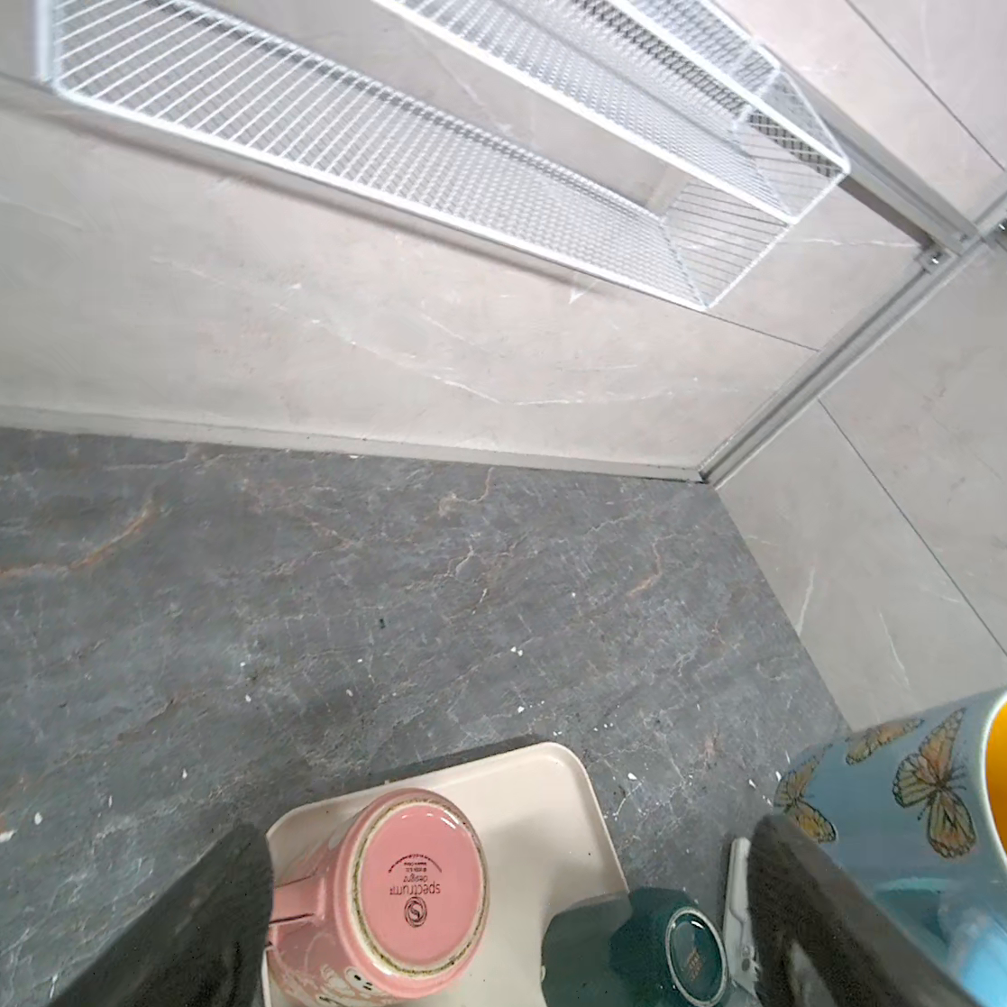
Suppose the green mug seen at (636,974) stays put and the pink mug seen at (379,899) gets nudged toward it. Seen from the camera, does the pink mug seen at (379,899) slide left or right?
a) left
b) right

b)

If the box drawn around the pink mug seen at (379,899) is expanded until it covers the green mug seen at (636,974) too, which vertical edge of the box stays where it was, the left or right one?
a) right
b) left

b)

